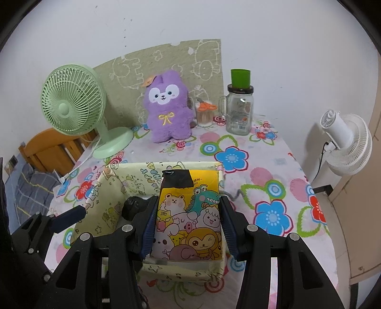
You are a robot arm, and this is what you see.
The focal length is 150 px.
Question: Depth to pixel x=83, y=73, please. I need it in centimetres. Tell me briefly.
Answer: The camera is separated from pixel x=83, y=73 by 22.3 centimetres.

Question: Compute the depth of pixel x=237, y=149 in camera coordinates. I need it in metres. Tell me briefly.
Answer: Measured from the camera, pixel x=237, y=149 is 0.362 metres away.

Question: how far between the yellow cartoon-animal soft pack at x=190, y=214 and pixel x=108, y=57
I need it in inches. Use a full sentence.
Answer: The segment joining the yellow cartoon-animal soft pack at x=190, y=214 and pixel x=108, y=57 has a length of 21.7 inches.

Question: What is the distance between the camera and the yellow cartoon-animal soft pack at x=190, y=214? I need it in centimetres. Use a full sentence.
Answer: The camera is separated from the yellow cartoon-animal soft pack at x=190, y=214 by 9.7 centimetres.

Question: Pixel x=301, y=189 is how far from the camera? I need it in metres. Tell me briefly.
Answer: The distance between the lens and pixel x=301, y=189 is 0.245 metres.

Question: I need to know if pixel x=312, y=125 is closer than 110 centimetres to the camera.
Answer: yes

